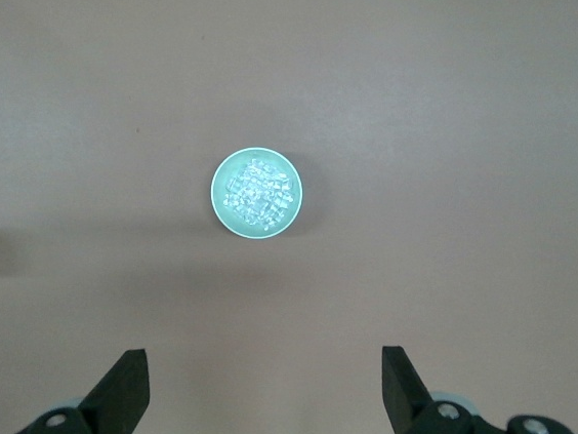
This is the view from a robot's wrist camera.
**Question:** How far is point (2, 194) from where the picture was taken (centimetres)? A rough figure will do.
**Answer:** 65 cm

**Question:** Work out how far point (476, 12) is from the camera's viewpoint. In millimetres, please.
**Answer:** 589 mm

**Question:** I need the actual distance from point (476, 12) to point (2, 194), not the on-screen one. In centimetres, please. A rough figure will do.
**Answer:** 80 cm

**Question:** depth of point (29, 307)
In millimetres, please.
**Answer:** 674 mm

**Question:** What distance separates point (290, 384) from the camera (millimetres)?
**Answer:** 680 mm

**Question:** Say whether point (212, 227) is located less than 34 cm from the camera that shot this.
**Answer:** no

